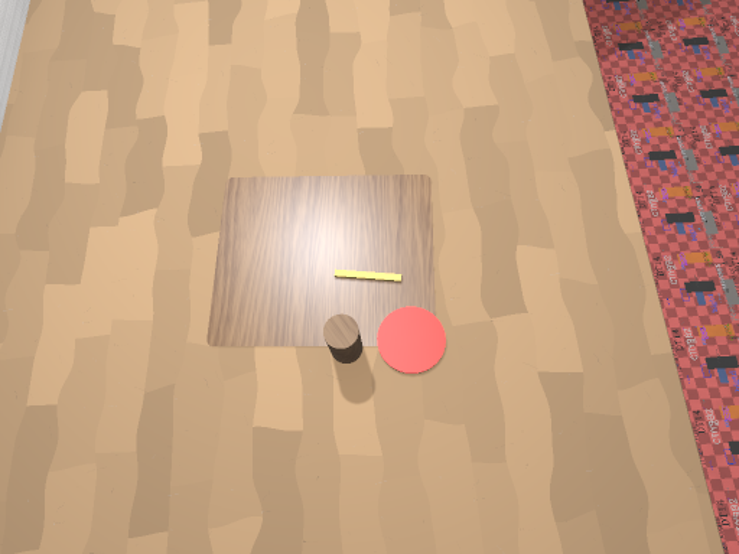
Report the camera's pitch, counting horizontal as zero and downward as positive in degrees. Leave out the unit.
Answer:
69
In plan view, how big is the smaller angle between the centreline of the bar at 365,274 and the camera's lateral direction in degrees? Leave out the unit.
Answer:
6
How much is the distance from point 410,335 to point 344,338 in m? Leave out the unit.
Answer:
0.109
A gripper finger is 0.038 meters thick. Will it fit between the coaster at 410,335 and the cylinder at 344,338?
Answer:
no
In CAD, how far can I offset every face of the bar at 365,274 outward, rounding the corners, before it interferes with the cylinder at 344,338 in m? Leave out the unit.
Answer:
0.074
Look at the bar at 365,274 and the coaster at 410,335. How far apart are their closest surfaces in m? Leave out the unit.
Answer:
0.036
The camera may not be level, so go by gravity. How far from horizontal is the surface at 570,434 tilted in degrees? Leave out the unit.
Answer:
0
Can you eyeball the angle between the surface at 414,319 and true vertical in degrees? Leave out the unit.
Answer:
90
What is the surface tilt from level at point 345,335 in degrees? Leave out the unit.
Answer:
1
